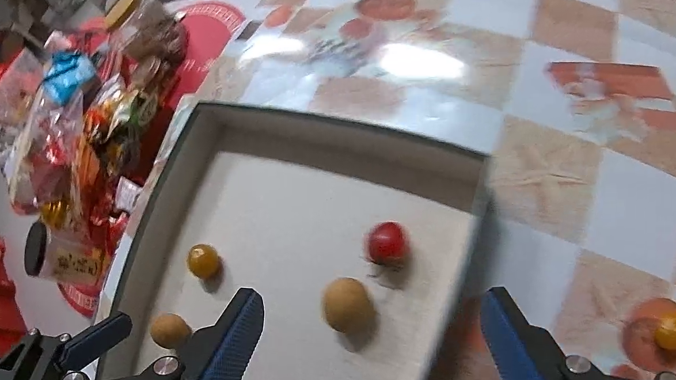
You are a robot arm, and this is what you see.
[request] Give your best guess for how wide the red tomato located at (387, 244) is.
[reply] 2.1 cm or so.
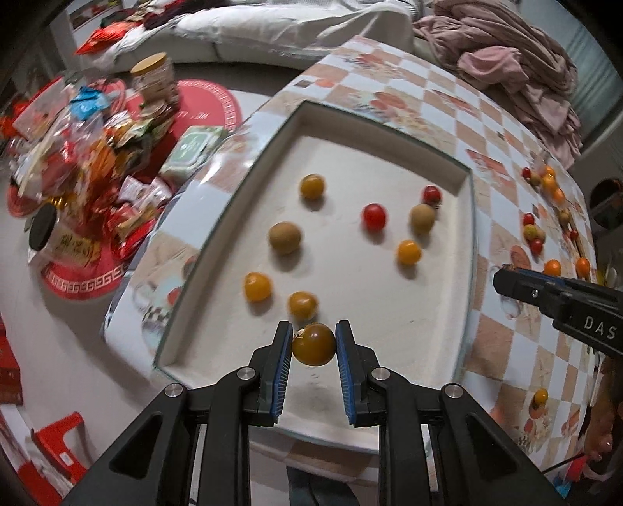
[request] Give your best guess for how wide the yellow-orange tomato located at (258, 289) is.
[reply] 1.9 cm or so.
